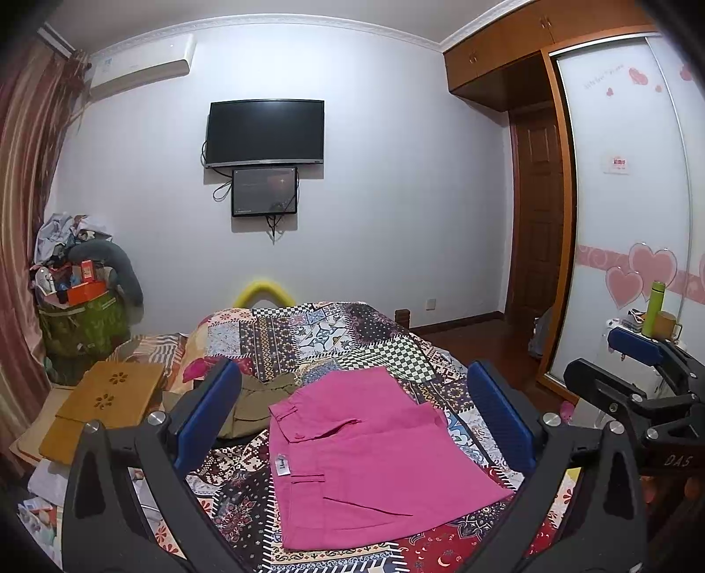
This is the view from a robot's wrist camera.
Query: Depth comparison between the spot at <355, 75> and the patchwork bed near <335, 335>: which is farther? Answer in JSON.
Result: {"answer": "spot at <355, 75>"}
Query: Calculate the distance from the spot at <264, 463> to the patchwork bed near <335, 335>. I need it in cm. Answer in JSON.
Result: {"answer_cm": 52.2}
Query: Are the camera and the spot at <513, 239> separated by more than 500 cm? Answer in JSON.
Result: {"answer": false}
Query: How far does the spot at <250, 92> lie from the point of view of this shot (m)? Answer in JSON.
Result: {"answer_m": 1.331}
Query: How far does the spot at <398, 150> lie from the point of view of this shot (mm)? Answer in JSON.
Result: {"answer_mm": 1736}
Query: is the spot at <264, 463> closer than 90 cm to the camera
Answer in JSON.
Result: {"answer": true}
